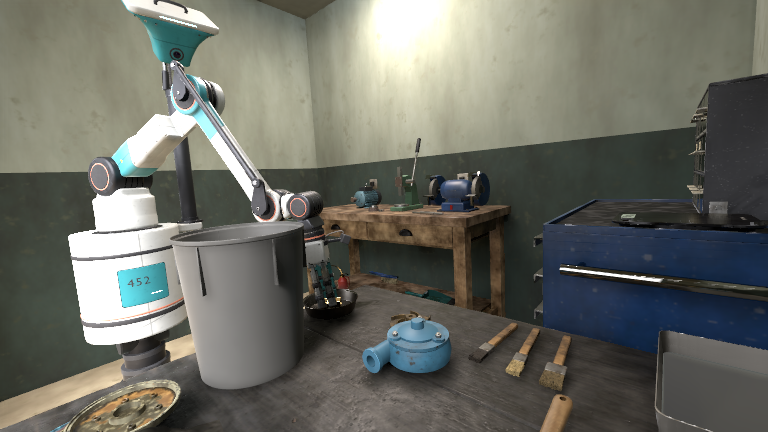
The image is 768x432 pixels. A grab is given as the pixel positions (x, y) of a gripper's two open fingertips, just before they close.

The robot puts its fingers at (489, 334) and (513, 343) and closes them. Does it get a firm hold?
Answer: Yes

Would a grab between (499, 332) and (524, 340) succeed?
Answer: No

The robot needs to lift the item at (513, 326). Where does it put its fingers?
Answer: [[485, 338], [509, 346]]

